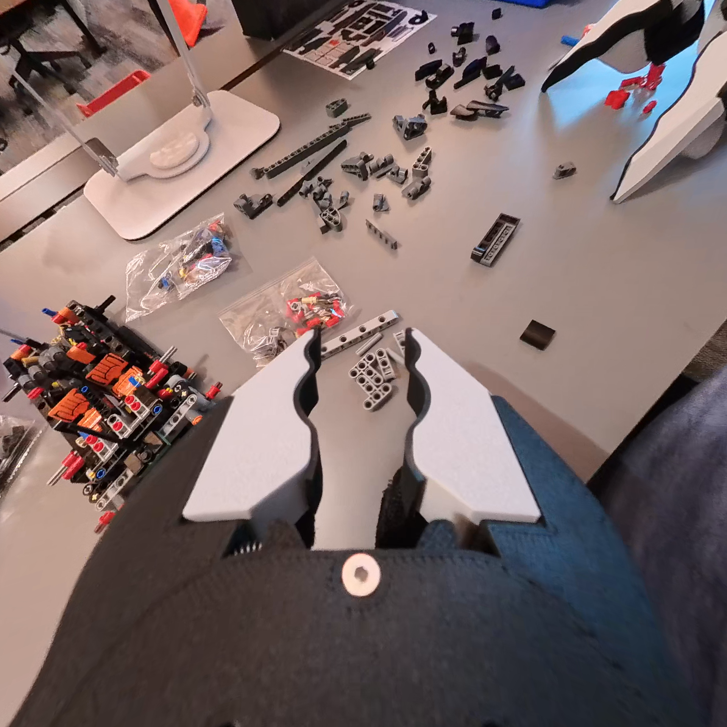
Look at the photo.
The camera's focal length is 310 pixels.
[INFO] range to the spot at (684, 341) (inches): 7.4
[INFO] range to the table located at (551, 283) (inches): 8.6
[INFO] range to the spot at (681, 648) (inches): 5.0
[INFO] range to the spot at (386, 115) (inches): 13.0
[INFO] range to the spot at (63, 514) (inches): 8.7
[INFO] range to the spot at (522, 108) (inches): 11.6
